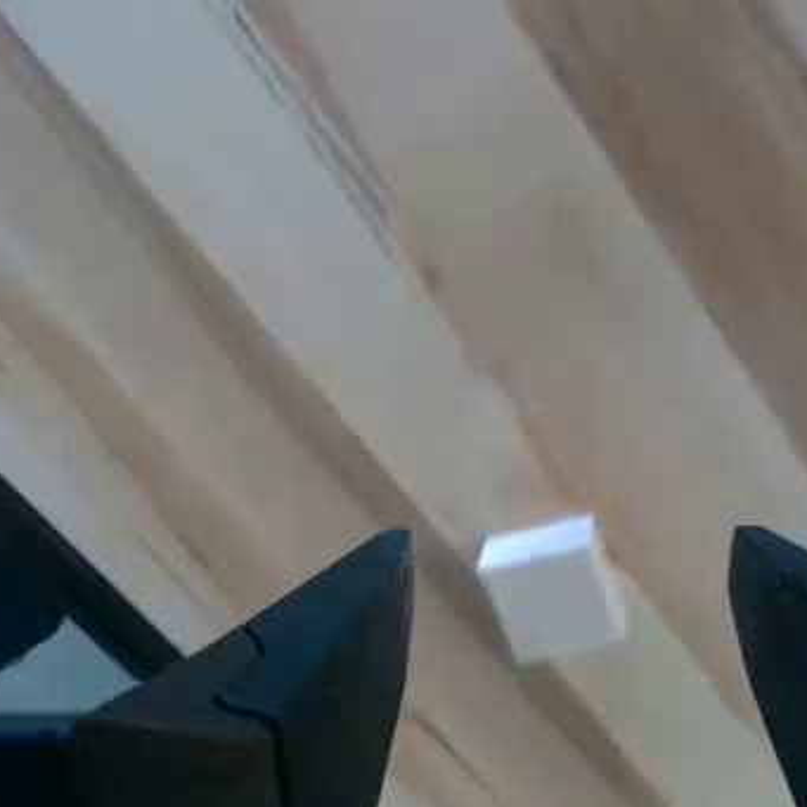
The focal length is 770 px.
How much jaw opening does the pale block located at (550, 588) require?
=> About 3.5 cm.
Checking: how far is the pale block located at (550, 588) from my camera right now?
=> About 20.9 cm.
